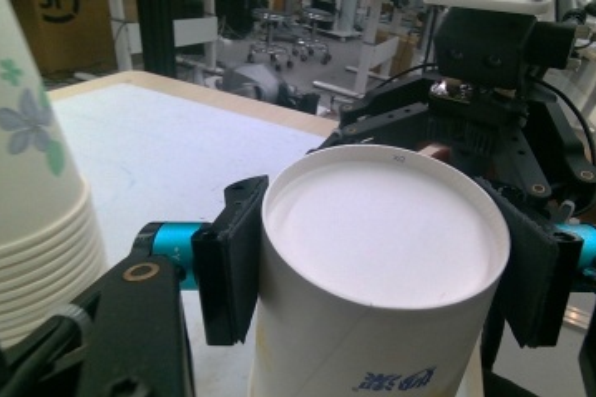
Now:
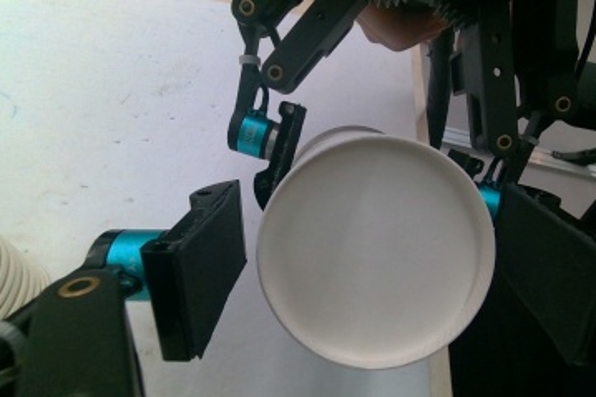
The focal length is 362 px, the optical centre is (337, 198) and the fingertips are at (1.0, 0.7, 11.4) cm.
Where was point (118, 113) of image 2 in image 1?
[207, 197]
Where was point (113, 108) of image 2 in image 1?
[204, 193]
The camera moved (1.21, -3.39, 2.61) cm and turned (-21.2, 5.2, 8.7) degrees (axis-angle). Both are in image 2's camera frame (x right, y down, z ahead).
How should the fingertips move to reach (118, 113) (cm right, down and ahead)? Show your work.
Match in image 1: (207, 197)
Lens distortion: small
Without the rotation = (207, 197) rotated by (21.2, -5.2, -8.7) degrees = (149, 79)
Shift in y = 79 - 113 = -34 px
Pixels from centre = 79 - 198 = -119 px
Depth = (focal length * move down - pixels from centre * move ahead) / shift = (362 * (-3.39) - (-119) * 2.61) / (-34) = (-1227.18 - (-310.59)) / (-34) = -916.59 / (-34) = 27.0 cm
Right of the camera ≈ -16.5 cm
Down from the camera ≈ -6.4 cm
From the fingertips = (right, down, depth) - fingertips = (-16.5, -6.4, 27.0) - (1.0, 0.7, 11.4) = (-17.5, -7.1, 15.6) cm
Is that point where the fingertips would close? no
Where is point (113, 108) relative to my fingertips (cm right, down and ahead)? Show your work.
Match in image 1: (204, 193)
Lens distortion: small
Without the rotation = (204, 193) rotated by (21.2, -5.2, -8.7) degrees = (144, 75)
Shift in y = 75 - 108 = -33 px
Pixels from centre = 75 - 198 = -123 px
Depth = (focal length * move down - pixels from centre * move ahead) / shift = (362 * (-3.39) - (-123) * 2.61) / (-33) = (-1227.18 - (-321.03)) / (-33) = -906.15 / (-33) = 27.5 cm
Right of the camera ≈ -17.2 cm
Down from the camera ≈ -6.9 cm
From the fingertips = (right, down, depth) - fingertips = (-17.2, -6.9, 27.5) - (1.0, 0.7, 11.4) = (-18.2, -7.6, 16.1) cm
Is that point where the fingertips would close? no
